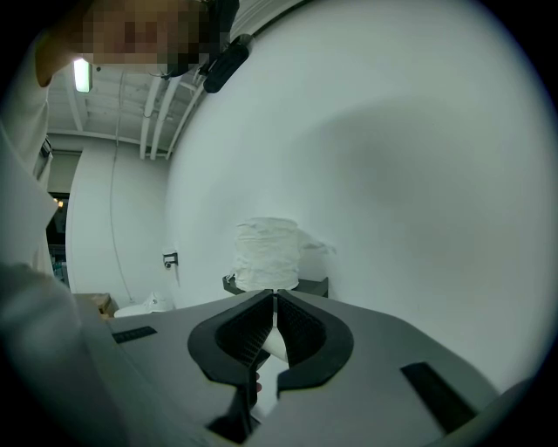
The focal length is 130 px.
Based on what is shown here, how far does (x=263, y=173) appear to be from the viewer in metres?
0.28

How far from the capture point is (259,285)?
0.16 m

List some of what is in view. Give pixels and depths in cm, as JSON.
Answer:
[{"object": "holder", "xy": [314, 286], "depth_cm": 17.8}]

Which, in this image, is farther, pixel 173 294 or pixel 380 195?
pixel 173 294

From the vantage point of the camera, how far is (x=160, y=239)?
1.51 metres

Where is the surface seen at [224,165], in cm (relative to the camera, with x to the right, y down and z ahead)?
(-18.0, -19.3, 40.4)

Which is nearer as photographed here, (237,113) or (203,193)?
(237,113)

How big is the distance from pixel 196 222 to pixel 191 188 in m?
0.24

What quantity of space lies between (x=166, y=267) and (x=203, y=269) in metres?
0.68

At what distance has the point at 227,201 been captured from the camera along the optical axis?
37.3 centimetres

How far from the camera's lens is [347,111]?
0.17m

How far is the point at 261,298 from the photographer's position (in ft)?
0.29

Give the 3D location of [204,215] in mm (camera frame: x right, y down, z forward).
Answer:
(-295, -31, 487)

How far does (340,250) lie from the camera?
0.18 metres

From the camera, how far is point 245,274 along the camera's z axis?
165mm

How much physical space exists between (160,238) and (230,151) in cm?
195.4

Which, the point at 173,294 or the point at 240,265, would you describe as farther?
the point at 173,294

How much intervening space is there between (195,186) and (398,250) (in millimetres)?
762
